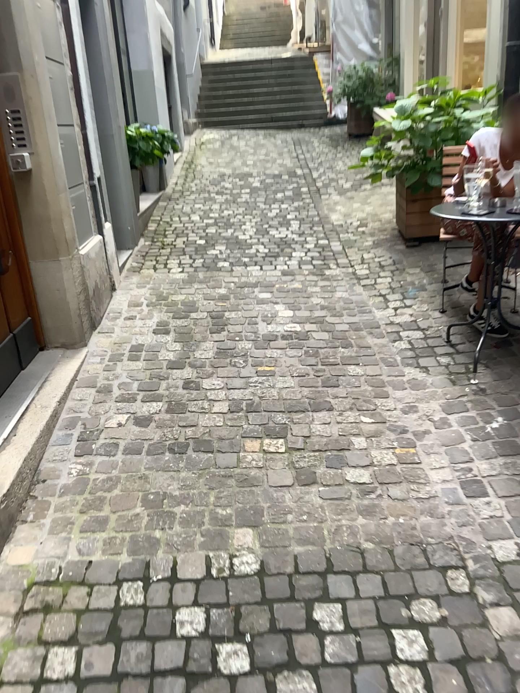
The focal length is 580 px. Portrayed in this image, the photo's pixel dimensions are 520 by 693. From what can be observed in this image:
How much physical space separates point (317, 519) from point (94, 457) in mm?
911

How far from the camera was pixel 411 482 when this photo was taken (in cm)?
213

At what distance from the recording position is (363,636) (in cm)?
158

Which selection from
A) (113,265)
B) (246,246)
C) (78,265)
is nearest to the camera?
(78,265)

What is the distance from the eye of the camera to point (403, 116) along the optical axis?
3920 mm

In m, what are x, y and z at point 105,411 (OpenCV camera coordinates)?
(-0.68, 0.32, 2.57)

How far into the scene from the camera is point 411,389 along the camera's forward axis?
8.84ft

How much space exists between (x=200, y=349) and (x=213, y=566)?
4.76 ft

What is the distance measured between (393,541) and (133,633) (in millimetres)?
843

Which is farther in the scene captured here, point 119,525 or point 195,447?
point 195,447

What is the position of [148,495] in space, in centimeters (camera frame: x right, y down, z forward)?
(-39, 56, 208)

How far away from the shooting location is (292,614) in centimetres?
164

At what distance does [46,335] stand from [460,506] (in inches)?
83.4

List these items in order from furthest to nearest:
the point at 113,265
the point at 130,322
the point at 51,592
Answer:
the point at 113,265, the point at 130,322, the point at 51,592

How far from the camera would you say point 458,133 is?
387 cm

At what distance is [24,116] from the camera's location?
9.01 feet

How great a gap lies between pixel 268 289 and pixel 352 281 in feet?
1.91

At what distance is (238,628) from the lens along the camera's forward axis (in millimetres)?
1601

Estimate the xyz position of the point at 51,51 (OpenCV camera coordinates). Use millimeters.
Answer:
(-1031, -1430, 2883)

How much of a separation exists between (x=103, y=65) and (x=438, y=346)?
3279 millimetres

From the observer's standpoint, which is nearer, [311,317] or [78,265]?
[78,265]

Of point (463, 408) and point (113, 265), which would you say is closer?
point (463, 408)

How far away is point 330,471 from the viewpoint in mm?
2189
